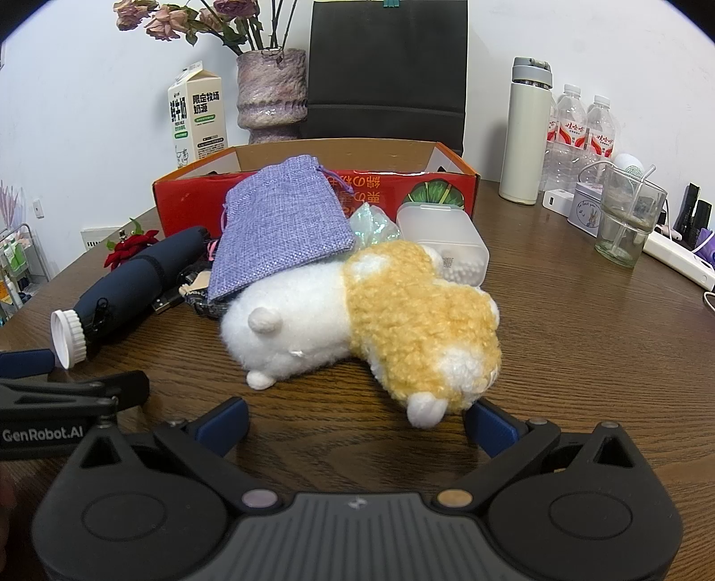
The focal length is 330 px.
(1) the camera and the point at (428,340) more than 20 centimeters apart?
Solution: No.
